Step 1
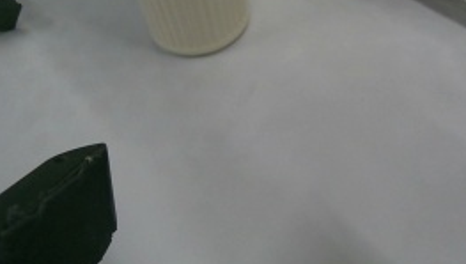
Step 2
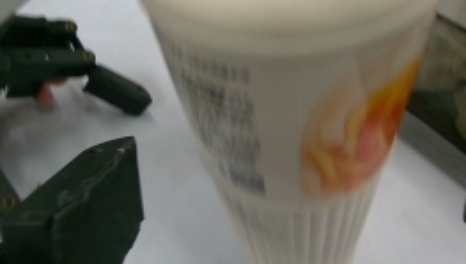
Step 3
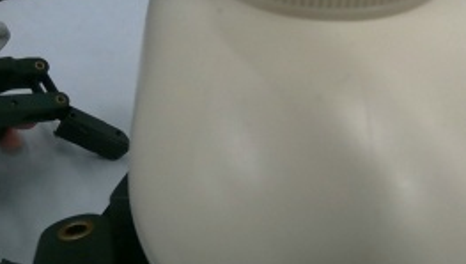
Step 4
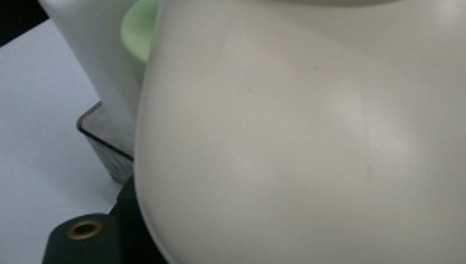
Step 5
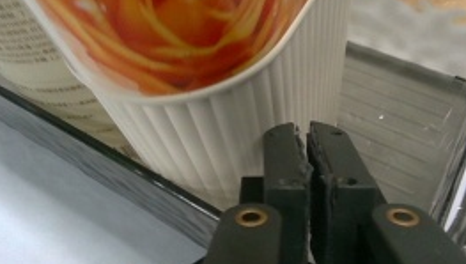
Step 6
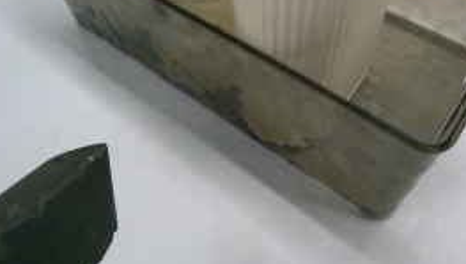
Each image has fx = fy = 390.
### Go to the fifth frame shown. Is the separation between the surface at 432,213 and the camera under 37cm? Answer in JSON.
{"result": true}

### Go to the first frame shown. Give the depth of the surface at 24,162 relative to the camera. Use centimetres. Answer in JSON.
{"result_cm": 19}

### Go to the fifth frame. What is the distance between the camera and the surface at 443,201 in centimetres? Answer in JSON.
{"result_cm": 17}

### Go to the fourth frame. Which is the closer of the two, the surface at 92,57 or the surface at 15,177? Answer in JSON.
{"result": "surface at 92,57"}

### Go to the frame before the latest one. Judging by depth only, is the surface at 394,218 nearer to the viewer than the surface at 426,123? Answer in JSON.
{"result": true}

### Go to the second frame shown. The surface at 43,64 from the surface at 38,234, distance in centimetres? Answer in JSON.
{"result_cm": 19}

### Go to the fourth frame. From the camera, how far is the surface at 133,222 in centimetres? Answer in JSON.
{"result_cm": 9}

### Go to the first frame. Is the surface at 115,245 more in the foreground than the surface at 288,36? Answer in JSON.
{"result": true}

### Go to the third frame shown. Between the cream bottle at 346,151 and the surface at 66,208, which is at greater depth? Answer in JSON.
{"result": "surface at 66,208"}

